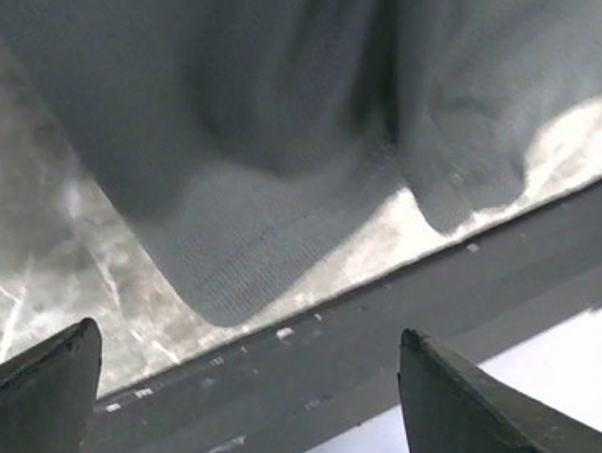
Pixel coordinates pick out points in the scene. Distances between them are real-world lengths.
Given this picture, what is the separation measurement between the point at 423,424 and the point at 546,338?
26.4cm

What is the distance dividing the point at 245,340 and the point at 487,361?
17.5 cm

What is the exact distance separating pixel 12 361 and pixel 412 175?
0.322 ft

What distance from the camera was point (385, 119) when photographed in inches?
6.12

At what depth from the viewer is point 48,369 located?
0.374 ft

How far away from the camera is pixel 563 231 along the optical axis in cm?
27.2

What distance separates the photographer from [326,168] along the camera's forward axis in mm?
159

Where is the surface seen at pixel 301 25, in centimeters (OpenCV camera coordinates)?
(0.0, -3.9, 12.9)

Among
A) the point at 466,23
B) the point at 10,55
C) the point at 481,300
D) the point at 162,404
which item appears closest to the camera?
the point at 10,55

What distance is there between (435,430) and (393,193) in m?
0.077

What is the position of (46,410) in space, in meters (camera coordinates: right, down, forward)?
(-0.046, 0.033, 0.112)

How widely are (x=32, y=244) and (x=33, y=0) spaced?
5.9 cm

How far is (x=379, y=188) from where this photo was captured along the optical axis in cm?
17.3

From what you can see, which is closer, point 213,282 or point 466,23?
point 466,23

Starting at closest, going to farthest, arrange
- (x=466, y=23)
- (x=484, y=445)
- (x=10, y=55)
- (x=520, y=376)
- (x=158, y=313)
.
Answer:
(x=484, y=445) < (x=10, y=55) < (x=466, y=23) < (x=158, y=313) < (x=520, y=376)

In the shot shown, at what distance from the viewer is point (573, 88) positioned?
7.05 inches

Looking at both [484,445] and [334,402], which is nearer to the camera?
[484,445]

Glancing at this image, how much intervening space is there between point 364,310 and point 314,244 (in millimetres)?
75

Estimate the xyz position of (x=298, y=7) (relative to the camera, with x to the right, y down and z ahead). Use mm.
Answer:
(-1, -42, 125)

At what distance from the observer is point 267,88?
0.441 feet

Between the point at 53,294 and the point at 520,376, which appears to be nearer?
the point at 53,294

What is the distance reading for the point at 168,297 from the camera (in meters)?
0.183

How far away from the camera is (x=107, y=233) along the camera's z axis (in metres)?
0.154
